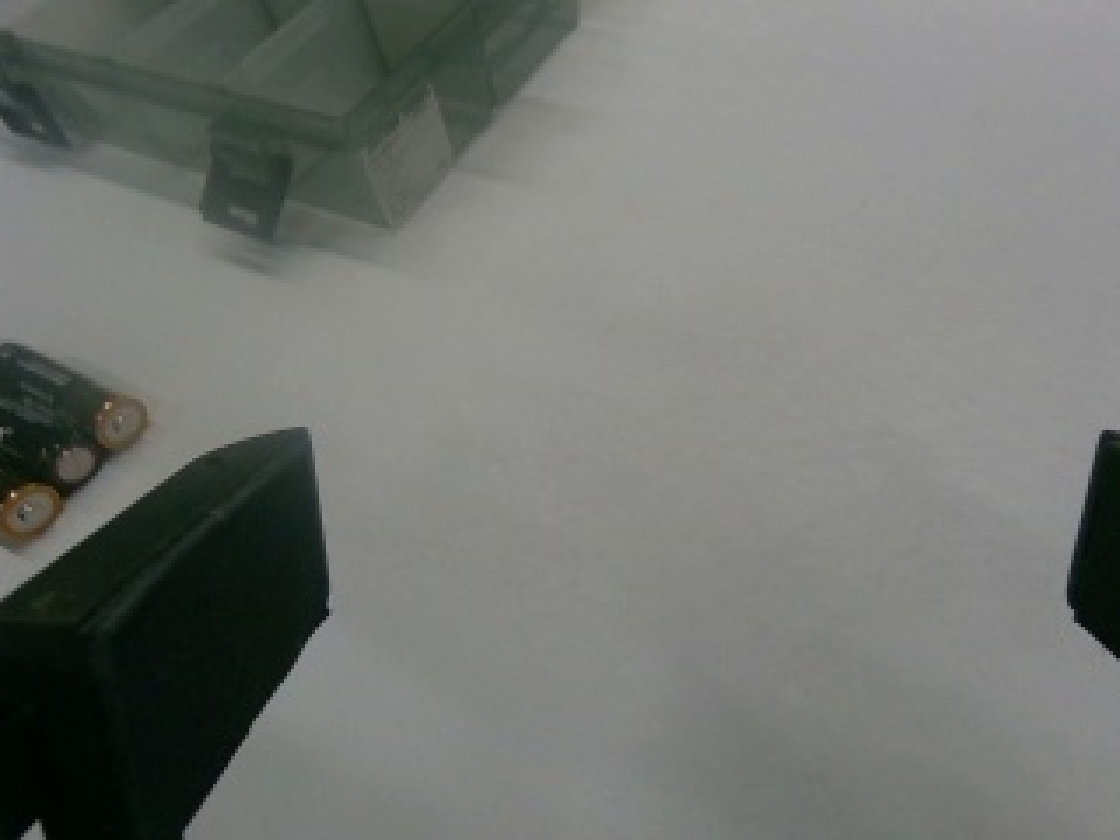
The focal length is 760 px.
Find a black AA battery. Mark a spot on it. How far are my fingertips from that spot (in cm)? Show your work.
Where the fingertips would meet: at (681, 463), depth ≈ 11.2 cm
Black AA battery: at (12, 428), depth ≈ 19.2 cm
Forward = object depth - fingertip depth = 19.2 - 11.2 = 8.0 cm
Right of the fingertips ≈ -16.4 cm
Down from the fingertips ≈ -0.4 cm
Distance = sqrt(forward^2 + right^2 + down^2) = sqrt(8.0^2 + (-16.4)^2 + (-0.4)^2) = 18.3 cm
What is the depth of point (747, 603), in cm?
16.3
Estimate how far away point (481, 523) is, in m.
0.179
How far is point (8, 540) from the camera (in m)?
0.189
